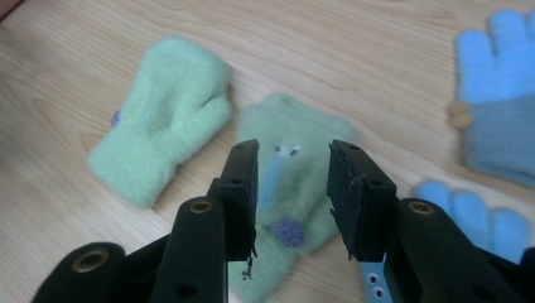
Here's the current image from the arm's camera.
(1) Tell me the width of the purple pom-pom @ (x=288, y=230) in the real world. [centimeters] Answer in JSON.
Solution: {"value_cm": 1.8}
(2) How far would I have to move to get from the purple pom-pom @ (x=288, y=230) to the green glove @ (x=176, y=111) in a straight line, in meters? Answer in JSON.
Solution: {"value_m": 0.103}
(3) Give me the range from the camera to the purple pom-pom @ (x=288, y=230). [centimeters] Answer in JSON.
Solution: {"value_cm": 14.2}
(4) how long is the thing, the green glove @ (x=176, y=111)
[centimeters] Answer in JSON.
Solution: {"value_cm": 10.7}
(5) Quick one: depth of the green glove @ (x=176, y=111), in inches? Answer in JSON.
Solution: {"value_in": 7.0}
